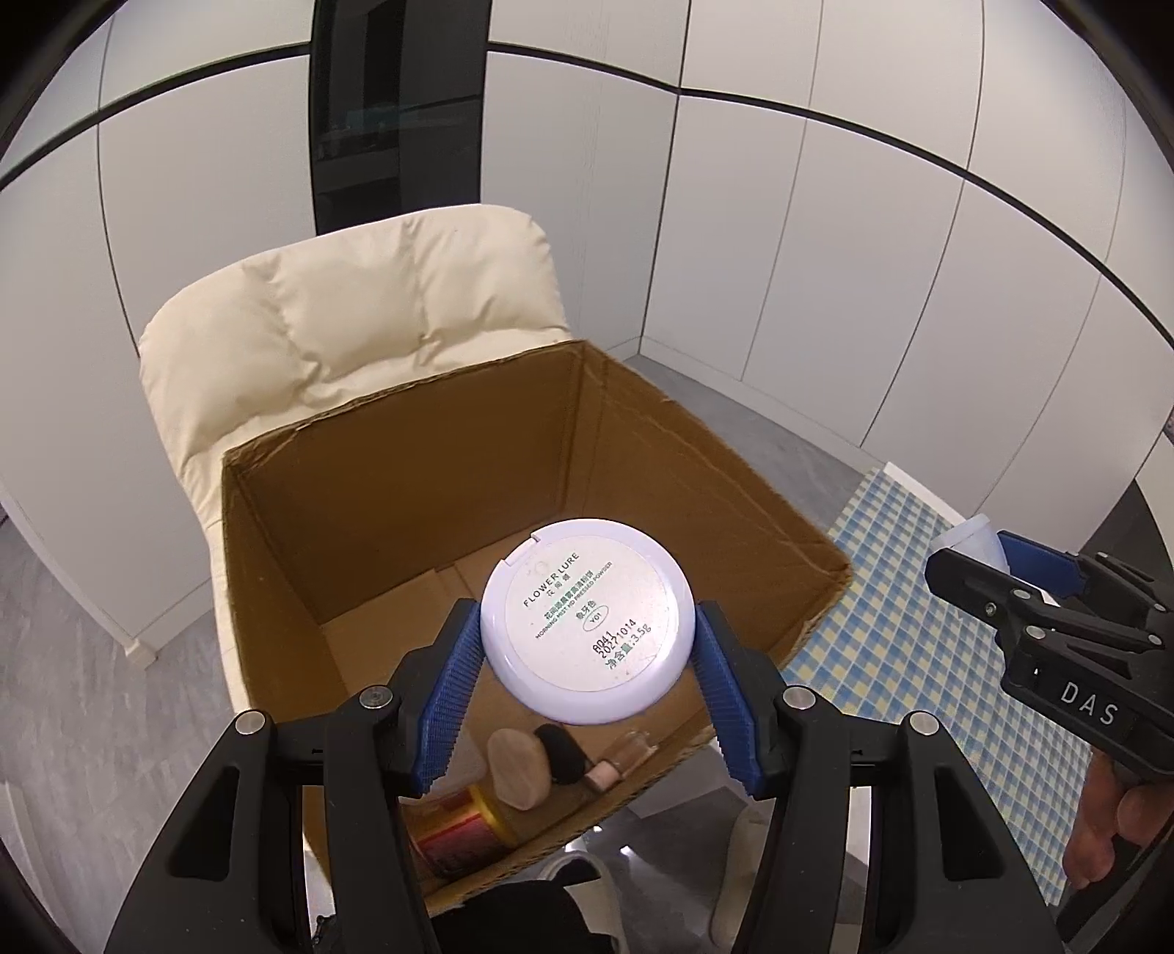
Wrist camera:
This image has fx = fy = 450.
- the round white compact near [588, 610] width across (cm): 5
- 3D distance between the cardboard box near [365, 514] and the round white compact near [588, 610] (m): 0.28
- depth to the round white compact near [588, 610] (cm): 11
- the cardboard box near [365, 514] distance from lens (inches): 13
